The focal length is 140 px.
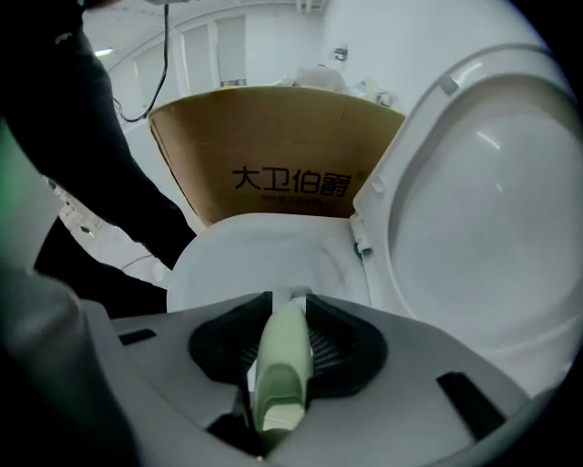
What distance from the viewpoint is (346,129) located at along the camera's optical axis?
0.26m

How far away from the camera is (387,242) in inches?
7.52

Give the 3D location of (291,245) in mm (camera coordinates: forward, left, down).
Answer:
(351, -1, 43)

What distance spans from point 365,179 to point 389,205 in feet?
0.66

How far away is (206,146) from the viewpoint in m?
0.29

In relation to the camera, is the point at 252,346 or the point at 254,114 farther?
the point at 254,114

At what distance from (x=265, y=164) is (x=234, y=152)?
8.6 centimetres

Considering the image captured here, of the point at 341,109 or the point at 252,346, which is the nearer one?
the point at 252,346

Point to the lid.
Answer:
[492, 210]

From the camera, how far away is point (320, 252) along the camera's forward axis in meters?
0.34

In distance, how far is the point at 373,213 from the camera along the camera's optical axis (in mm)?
236

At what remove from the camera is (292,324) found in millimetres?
84

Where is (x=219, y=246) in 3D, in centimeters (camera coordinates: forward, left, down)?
(29.4, 16.7, 4.1)

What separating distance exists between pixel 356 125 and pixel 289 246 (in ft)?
1.08

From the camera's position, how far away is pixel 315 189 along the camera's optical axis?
396 millimetres

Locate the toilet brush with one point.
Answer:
[280, 365]

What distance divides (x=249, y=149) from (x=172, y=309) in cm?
38.7

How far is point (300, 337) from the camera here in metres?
0.07

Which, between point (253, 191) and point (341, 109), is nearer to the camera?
point (341, 109)
